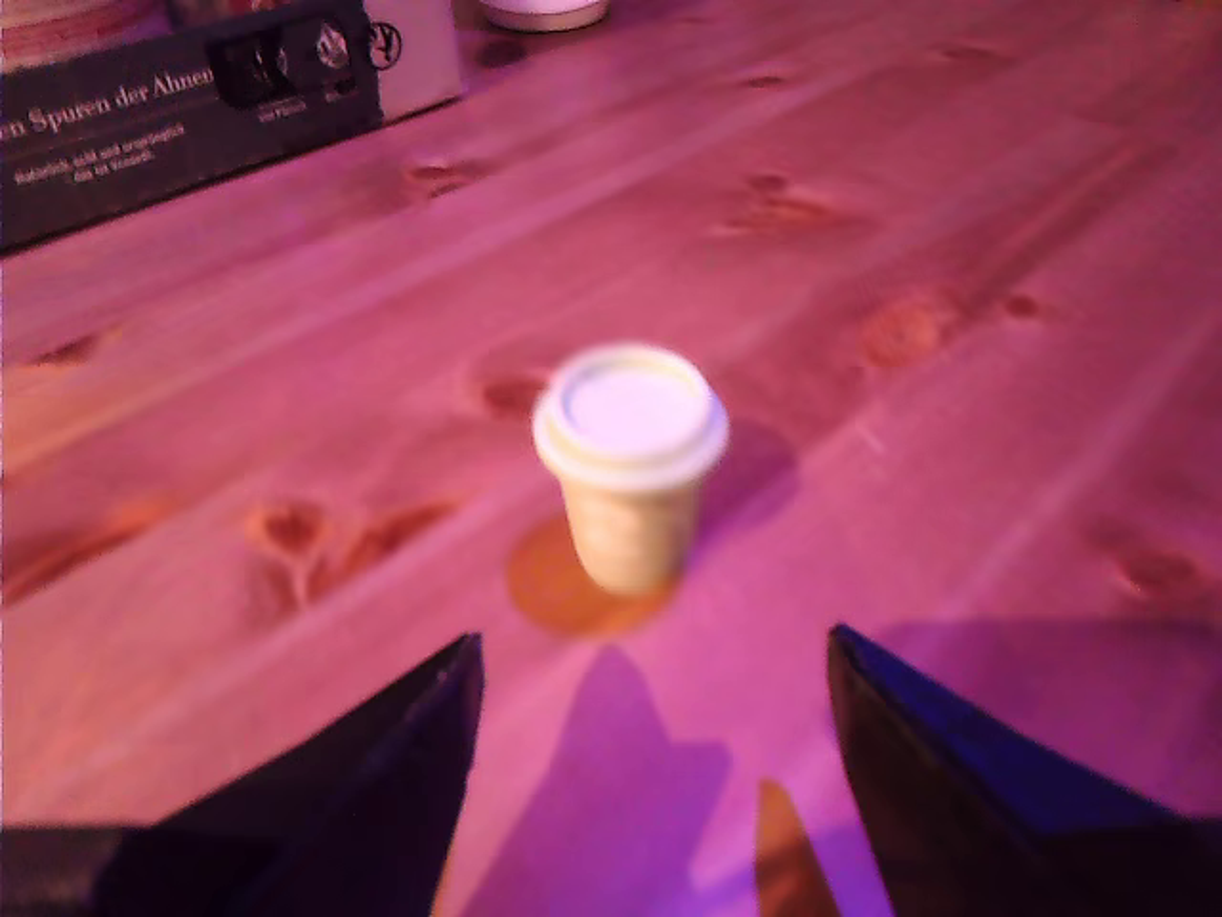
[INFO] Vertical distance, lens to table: 14.2 cm.
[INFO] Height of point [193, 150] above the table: 1.6 cm.
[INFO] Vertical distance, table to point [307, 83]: 2.6 cm.
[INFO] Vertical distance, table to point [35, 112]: 4.2 cm.
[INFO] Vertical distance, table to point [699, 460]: 3.8 cm.
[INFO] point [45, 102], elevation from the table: 4.4 cm.
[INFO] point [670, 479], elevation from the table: 3.8 cm.
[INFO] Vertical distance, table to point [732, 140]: 0.0 cm.
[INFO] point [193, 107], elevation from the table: 3.0 cm.
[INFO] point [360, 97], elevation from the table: 1.5 cm.
